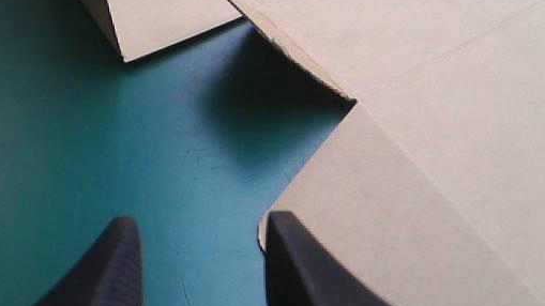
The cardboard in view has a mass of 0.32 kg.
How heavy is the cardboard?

The cardboard has a mass of 0.32 kg.

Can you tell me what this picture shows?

Two dark gripper fingers reach in above a dark teal surface with pieces or flaps of plain brown cardboard on it.

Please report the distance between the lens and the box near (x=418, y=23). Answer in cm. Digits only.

35.6

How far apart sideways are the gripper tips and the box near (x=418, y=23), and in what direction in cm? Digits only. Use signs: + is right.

+14.7

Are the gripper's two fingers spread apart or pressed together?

The two fingers are spread apart.

